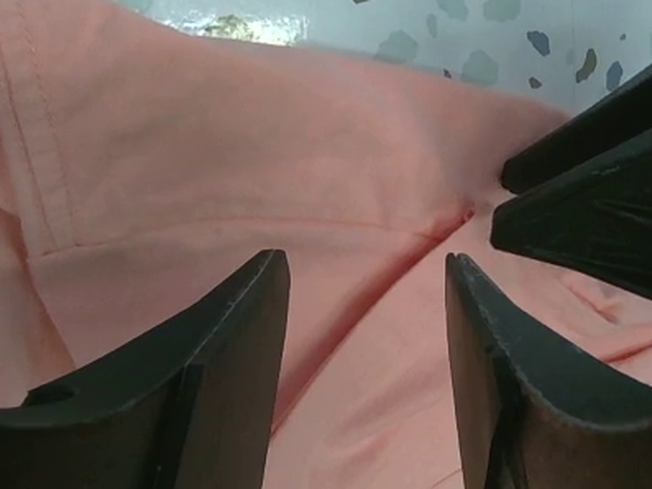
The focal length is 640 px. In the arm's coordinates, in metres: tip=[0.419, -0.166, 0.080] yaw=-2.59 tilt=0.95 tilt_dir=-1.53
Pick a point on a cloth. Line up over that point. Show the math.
Cloth: pixel (78, 161)
Spot straight below the gripper: (262, 230)
Offset right in the image ≈ -0.052 m
Offset up in the image ≈ 0.023 m
Image right, in the arm's axes = (cos(yaw), sin(yaw)) = (cos(-2.59), sin(-2.59)) = (-0.852, -0.524)
Image up, in the arm's axes = (-sin(yaw), cos(yaw)) = (0.524, -0.852)
Move = offset right · image right + offset up · image up = -0.052 · (-0.852, -0.524) + 0.023 · (0.524, -0.852) = (0.056, 0.008) m
Goal = tip + move = (0.419, -0.166) + (0.056, 0.008) = (0.475, -0.158) m
Length of the move = √(0.056² + 0.008²) = 0.057 m
Lined up before moving (within 0.02 m)? 0.057 ≥ 0.02, so no
